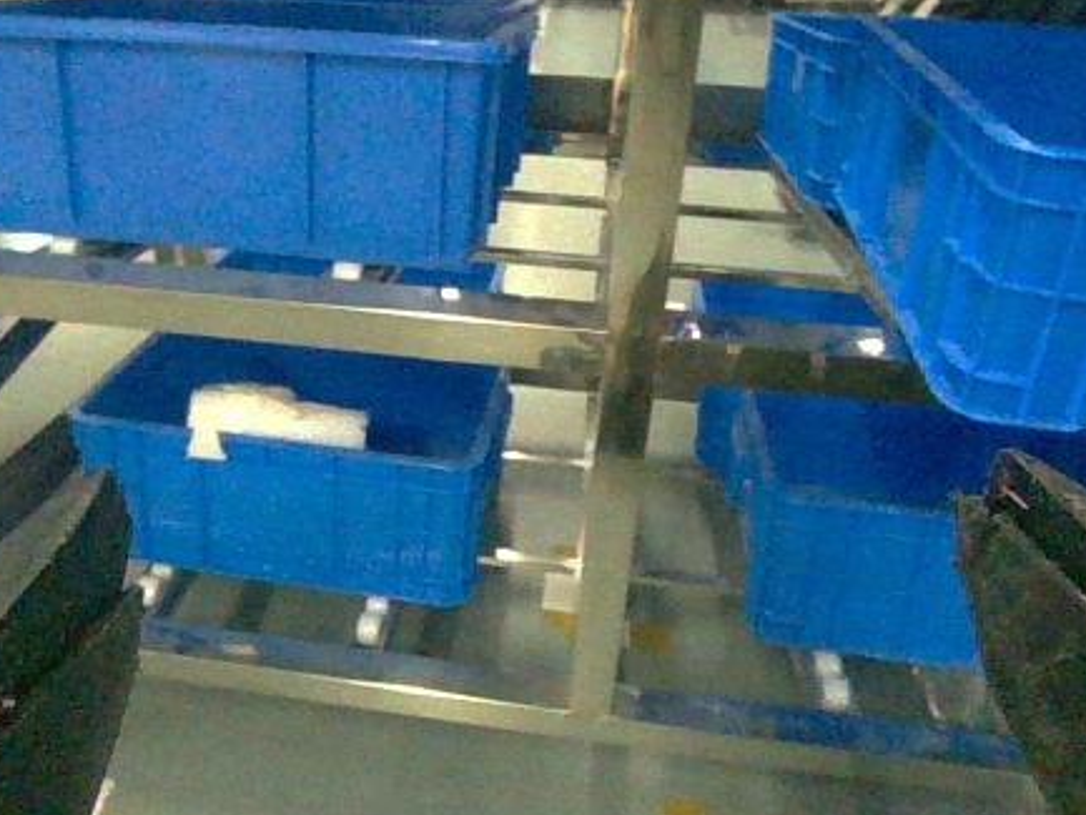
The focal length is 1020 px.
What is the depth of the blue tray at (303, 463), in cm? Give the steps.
True size ~ 41.9 cm
Endpoints: (74, 429), (488, 491)
Apparent size = sqrt((488 - 74)**2 + (491 - 429)**2) = 419 px
Depth = focal length * true size / apparent size = 1020 * 41.9 / 419 = 102.0 cm
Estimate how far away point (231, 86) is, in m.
0.738
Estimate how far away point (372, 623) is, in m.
1.002
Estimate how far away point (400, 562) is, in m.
1.014
